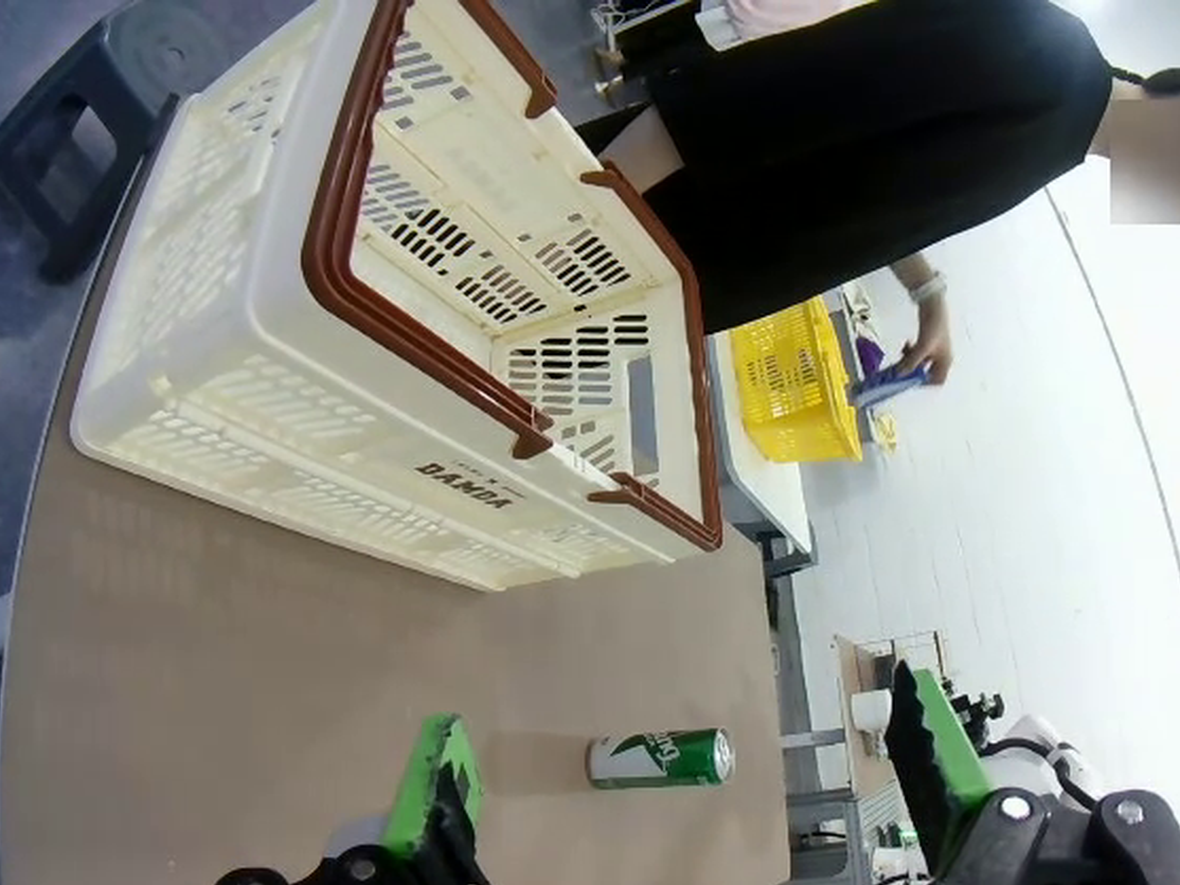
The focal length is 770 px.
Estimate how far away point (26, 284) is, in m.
0.91
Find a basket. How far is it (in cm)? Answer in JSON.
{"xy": [397, 329], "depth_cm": 25.3}
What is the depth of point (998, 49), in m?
0.68
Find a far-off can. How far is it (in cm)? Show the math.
Location: (666, 756)
Endpoints: (659, 733), (662, 786)
Apparent size = sqrt((662 - 659)^2 + (786 - 733)^2) = 53 px
True size: about 5.0 cm
Depth = focal length * true size / apparent size = 770 * 5.0 / 53 = 72.6 cm
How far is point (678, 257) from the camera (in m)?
0.62
